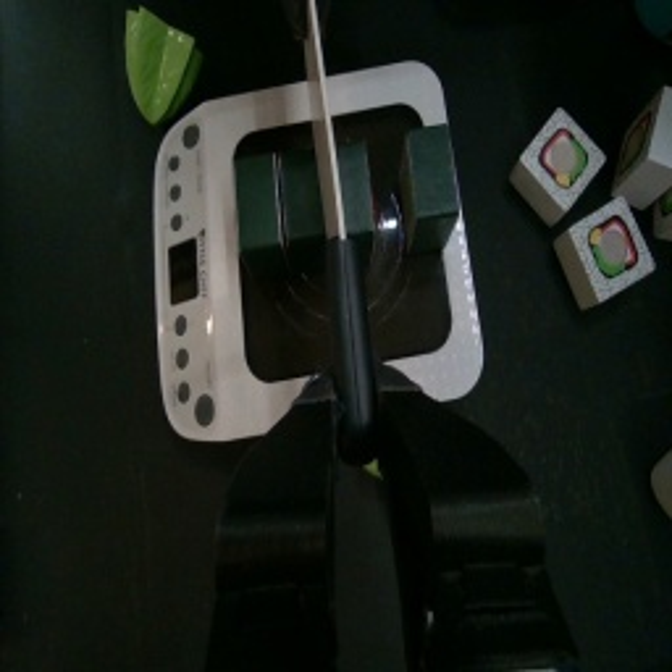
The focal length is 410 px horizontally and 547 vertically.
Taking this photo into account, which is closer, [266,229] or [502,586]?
[502,586]

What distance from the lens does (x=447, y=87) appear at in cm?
29.9

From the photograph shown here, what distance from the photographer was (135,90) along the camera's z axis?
0.943 feet

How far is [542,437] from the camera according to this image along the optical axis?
249mm

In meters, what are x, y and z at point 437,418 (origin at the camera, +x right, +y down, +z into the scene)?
(0.024, 0.015, 0.099)

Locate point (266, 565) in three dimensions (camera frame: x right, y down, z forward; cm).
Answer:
(-1.2, 3.0, 7.2)

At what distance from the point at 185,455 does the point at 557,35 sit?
1.134 feet

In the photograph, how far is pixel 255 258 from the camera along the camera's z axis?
0.22 m

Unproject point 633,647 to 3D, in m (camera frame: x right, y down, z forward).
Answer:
(0.163, 0.127, 0.224)

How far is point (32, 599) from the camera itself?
252 millimetres

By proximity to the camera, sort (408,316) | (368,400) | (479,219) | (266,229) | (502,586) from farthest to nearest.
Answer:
(479,219), (408,316), (266,229), (368,400), (502,586)

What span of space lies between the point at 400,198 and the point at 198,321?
134 mm

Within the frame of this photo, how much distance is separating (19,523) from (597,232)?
386 mm

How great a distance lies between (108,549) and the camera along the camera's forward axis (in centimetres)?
25.5

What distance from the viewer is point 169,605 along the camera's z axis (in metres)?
0.25

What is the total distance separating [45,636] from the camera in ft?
0.81

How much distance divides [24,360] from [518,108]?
37.1cm

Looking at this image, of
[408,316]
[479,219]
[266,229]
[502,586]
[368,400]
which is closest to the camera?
[502,586]

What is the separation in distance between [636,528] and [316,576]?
0.808 ft

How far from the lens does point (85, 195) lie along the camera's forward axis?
0.999 feet

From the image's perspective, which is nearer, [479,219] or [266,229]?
[266,229]

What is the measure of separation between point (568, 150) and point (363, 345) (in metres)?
0.21

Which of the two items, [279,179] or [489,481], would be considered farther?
[279,179]
